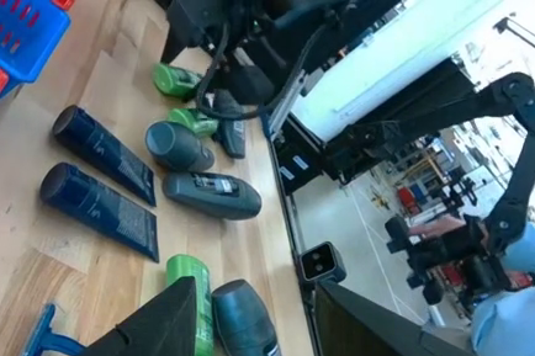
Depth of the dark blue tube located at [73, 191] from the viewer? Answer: 24.1 centimeters or so.
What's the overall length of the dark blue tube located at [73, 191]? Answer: Approximately 8.3 centimeters.
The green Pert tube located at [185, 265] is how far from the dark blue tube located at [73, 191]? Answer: I'd say 9.4 centimeters.
